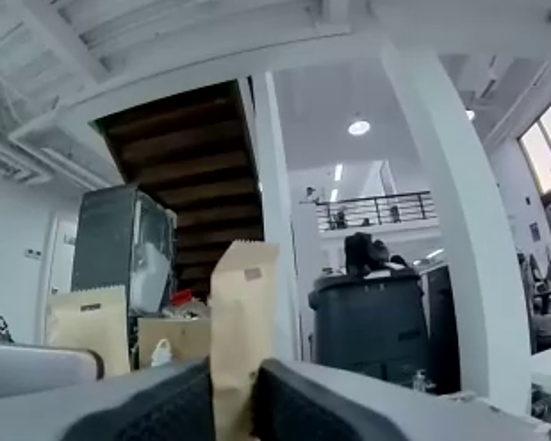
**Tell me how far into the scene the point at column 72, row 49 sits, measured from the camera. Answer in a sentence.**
Its depth is about 1.30 metres.

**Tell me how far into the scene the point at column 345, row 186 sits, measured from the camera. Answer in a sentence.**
Its depth is about 7.74 metres.

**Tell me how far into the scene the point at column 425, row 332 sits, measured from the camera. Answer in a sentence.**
Its depth is about 1.23 metres.

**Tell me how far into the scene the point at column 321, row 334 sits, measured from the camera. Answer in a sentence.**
Its depth is about 1.31 metres.

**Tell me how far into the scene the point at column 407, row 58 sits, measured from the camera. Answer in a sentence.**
Its depth is about 1.33 metres.

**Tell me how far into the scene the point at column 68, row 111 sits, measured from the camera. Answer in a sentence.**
Its depth is about 1.66 metres.

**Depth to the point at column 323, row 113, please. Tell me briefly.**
Somewhere near 6.43 metres.

